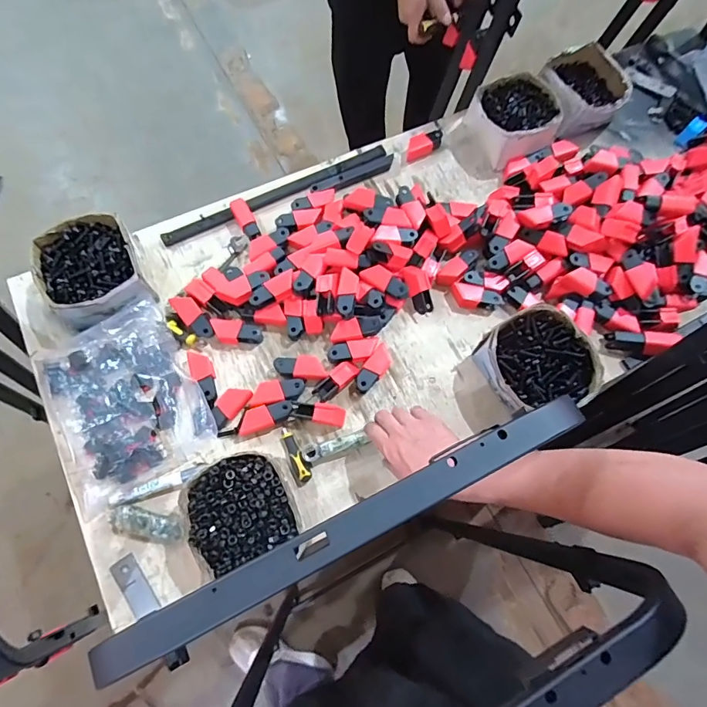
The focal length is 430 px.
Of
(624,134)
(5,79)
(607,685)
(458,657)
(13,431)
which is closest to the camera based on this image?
(607,685)

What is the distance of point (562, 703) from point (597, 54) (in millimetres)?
1093

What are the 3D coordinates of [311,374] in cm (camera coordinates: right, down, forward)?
(-6.7, 3.4, 68.7)

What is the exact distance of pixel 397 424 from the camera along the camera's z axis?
0.60m

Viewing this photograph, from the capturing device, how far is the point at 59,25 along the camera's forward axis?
1.87 meters

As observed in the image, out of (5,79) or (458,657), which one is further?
(5,79)

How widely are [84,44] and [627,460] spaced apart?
2430mm

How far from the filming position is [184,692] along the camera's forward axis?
1.18 m

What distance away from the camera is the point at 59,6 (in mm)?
1908

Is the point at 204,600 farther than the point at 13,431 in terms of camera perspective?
No

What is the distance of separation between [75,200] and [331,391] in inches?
60.91

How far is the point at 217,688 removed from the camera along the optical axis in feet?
3.90

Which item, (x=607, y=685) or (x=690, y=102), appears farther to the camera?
(x=690, y=102)

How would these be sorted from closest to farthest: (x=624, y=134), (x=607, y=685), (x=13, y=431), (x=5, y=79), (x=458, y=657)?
(x=607, y=685)
(x=458, y=657)
(x=624, y=134)
(x=13, y=431)
(x=5, y=79)

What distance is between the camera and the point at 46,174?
5.482ft

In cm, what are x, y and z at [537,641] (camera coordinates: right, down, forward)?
(52.5, 82.0, 124.0)

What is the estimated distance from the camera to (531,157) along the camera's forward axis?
848 mm

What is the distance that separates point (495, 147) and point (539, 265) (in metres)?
0.26

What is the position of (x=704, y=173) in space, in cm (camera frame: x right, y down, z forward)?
(64.8, -33.3, 80.3)

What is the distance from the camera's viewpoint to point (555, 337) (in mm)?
662

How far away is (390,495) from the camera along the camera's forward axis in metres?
0.36

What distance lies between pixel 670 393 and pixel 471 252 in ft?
1.25

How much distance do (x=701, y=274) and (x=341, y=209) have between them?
0.61 metres
